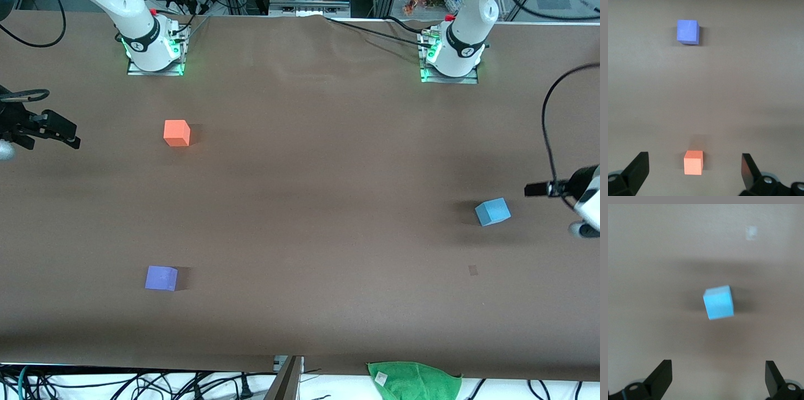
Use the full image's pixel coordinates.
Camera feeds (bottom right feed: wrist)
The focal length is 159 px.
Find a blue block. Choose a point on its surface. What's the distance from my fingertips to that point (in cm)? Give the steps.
Where the fingertips would meet: pixel (719, 363), depth ≈ 16.4 cm
Blue block: pixel (718, 302), depth ≈ 37.2 cm
Ahead = object depth − fingertip depth = 37.2 − 16.4 = 20.8 cm
Right of the fingertips ≈ -1.4 cm
Down from the fingertips ≈ -6.6 cm
Distance = √(ahead² + right² + down²) = √(20.8² + (-1.4)² + (-6.6)²) = 21.9 cm
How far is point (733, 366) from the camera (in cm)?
52.3
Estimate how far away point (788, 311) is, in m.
0.445
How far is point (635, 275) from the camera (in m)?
0.412
